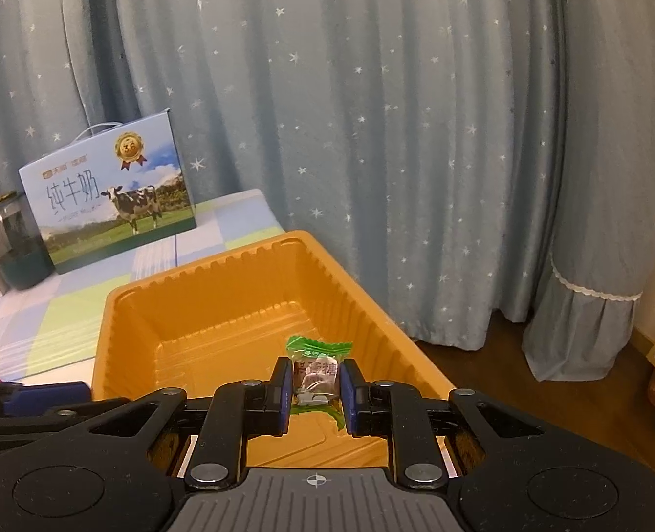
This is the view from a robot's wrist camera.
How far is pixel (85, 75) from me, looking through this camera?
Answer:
20.6 in
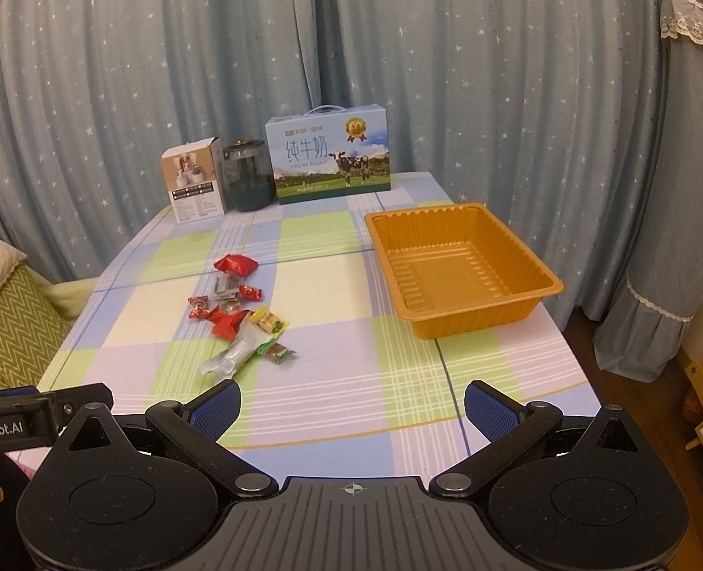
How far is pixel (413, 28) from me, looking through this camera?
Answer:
29.1 in
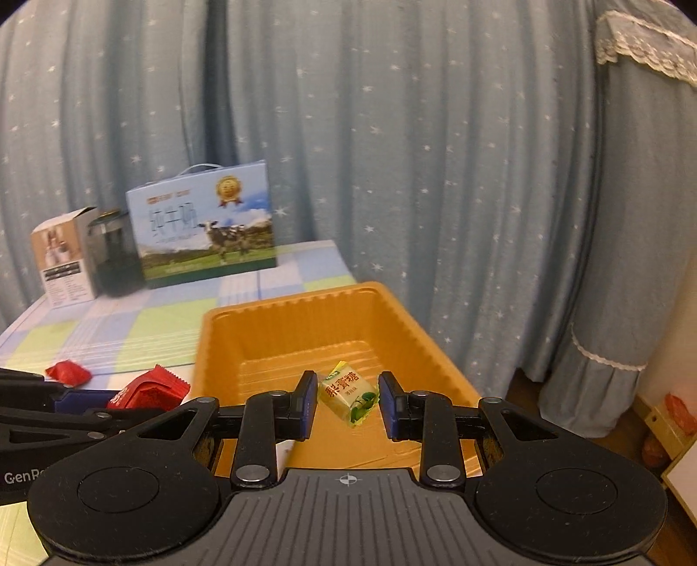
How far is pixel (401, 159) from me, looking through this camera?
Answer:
30.2 in
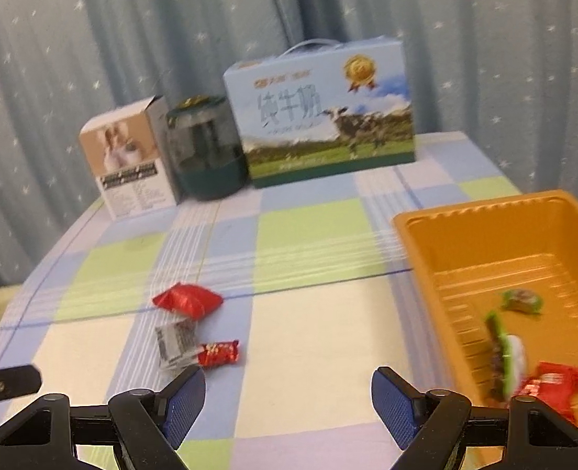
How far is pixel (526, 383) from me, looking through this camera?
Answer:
8.8 in
